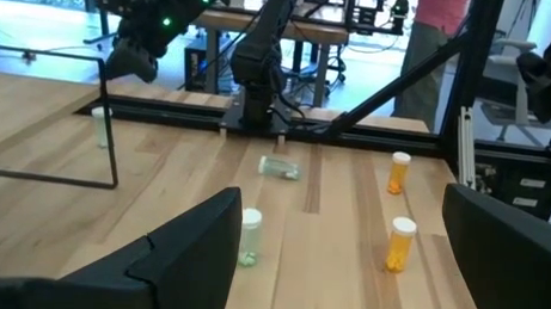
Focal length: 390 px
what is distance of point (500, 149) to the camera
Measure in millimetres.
727 mm.
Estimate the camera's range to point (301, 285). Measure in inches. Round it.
16 in.
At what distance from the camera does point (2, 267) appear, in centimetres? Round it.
42 cm.
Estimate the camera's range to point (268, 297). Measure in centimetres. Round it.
40 cm.
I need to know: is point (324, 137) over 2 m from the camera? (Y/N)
N.
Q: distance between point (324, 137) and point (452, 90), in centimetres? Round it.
25 cm.
